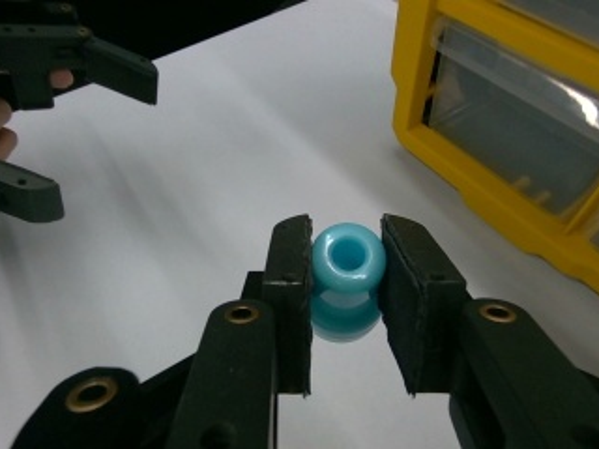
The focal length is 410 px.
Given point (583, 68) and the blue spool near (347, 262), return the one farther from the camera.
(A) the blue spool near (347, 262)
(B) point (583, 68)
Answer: B
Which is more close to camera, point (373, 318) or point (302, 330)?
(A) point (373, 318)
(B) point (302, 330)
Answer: B
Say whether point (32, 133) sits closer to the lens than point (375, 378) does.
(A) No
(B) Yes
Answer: A
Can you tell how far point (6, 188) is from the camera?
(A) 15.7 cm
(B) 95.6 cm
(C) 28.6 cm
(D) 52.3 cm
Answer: A
